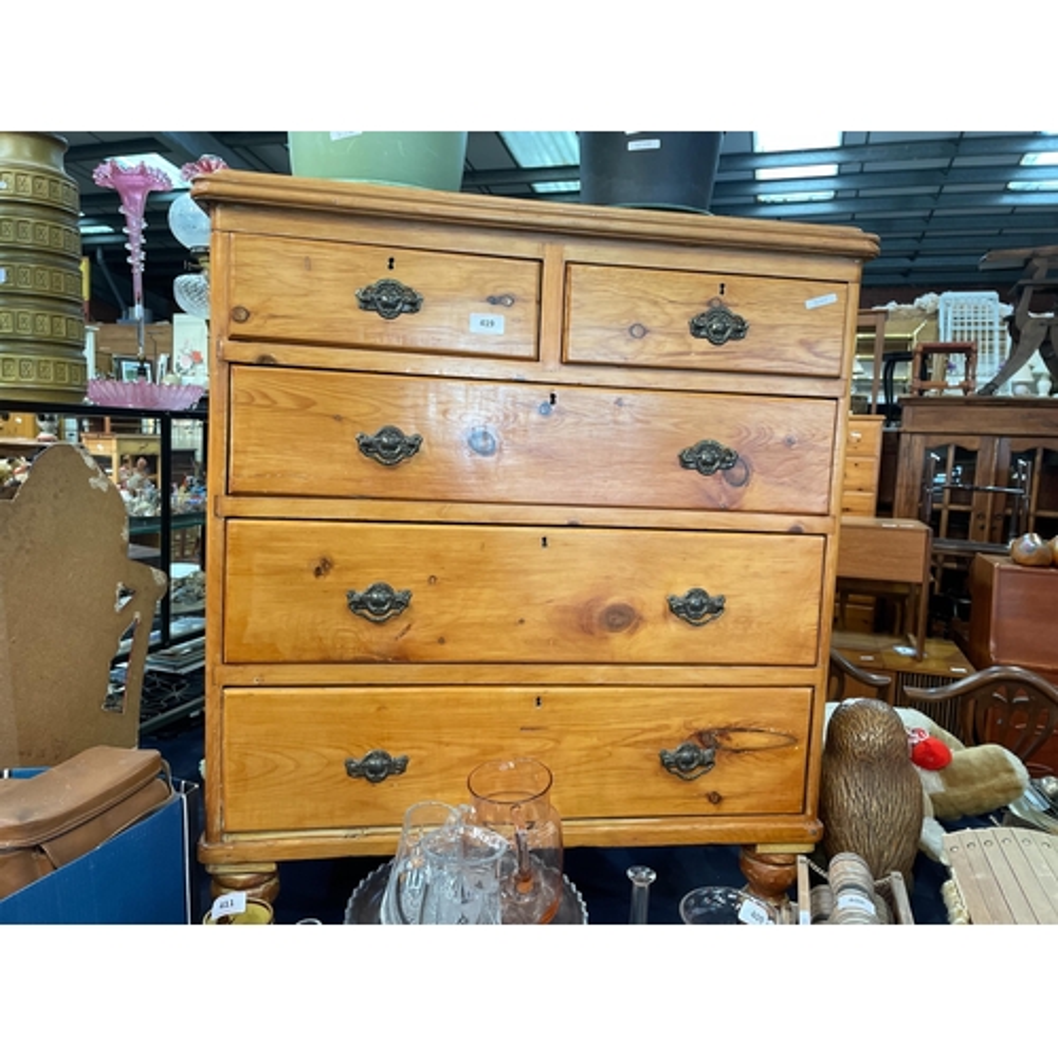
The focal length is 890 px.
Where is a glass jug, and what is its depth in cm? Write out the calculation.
Pixel: (523, 834)
Edge pixels: (506, 760), (540, 921)
Span in pixels = sqrt((540 - 506)^2 + (921 - 760)^2) = 165 px
Real span ≈ 22.2 cm
Distance = focal length * real span / span in pixels = 890 * 22.2 / 165 = 119.7 cm
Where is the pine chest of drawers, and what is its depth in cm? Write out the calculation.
Pixel: (519, 515)
Edge pixels: (202, 858), (798, 229)
Span in pixels = sqrt((798 - 202)^2 + (858 - 229)^2) = 867 px
Real span ≈ 119.5 cm
Distance = focal length * real span / span in pixels = 890 * 119.5 / 867 = 122.7 cm
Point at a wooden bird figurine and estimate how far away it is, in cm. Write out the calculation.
Pixel: (870, 788)
Edge pixels: (858, 699), (883, 877)
Span in pixels = sqrt((883 - 858)^2 + (877 - 699)^2) = 180 px
Real span ≈ 27.8 cm
Distance = focal length * real span / span in pixels = 890 * 27.8 / 180 = 137.5 cm
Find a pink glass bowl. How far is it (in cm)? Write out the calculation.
Pixel: (142, 394)
Edge pixels: (89, 392), (199, 396)
Span in pixels = sqrt((199 - 89)^2 + (396 - 392)^2) = 110 px
Real span ≈ 22.9 cm
Distance = focal length * real span / span in pixels = 890 * 22.9 / 110 = 185.3 cm
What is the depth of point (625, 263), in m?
1.20
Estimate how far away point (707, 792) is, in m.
1.29
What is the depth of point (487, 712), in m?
1.25
